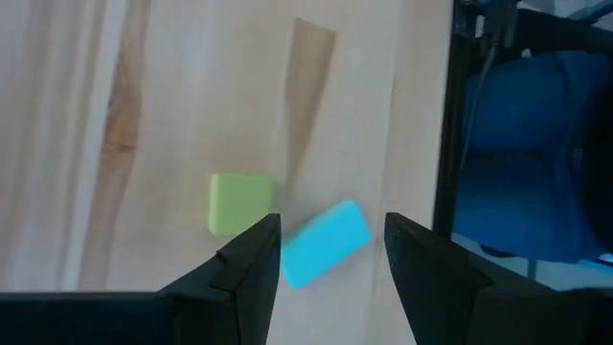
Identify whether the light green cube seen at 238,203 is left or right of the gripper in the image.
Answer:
Confirmed: left.
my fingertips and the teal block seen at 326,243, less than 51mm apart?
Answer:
no
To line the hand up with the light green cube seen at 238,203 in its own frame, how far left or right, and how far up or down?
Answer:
It's 5.3cm left and 2.4cm down.
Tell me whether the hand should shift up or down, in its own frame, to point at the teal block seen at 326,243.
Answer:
Move down.
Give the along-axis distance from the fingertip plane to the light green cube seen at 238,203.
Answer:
7.3cm along the approach axis.
